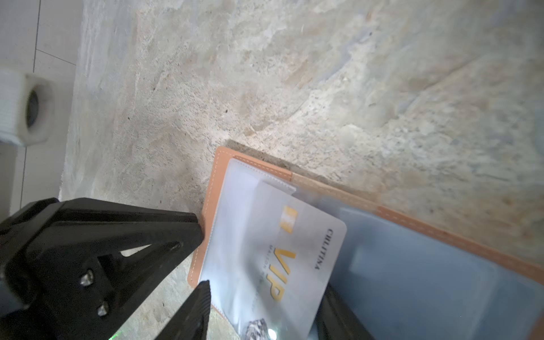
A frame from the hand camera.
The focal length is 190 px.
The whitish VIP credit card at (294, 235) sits 90 millimetres from the camera.
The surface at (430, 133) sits 79 millimetres from the camera.
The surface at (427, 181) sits 79 millimetres from the camera.
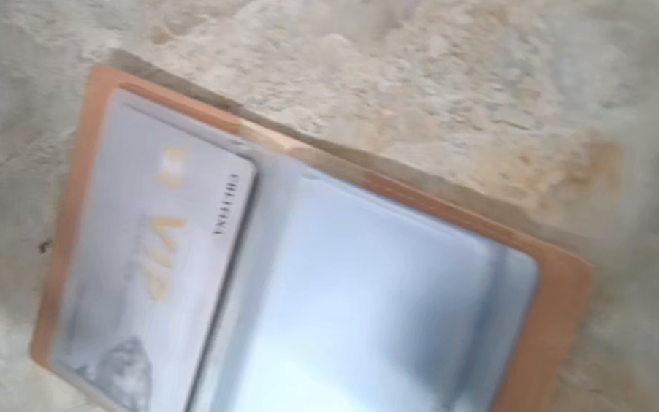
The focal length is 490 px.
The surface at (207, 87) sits 156 millimetres from the camera.
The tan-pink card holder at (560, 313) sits 117 millimetres from the camera.
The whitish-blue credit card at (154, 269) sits 160 millimetres from the camera.
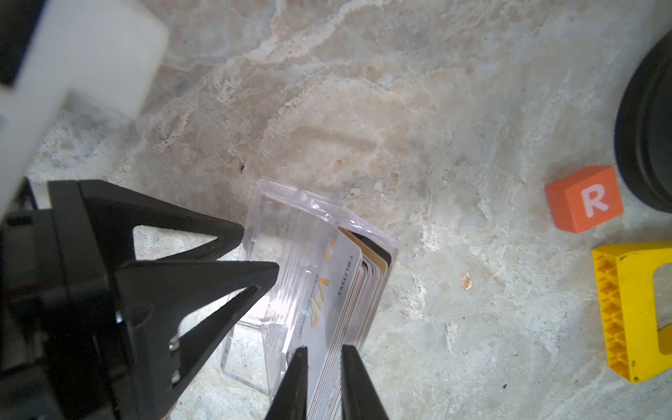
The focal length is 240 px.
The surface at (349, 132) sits 156 millimetres from the camera.
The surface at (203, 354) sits 107 millimetres from the camera.
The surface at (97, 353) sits 73 millimetres from the camera.
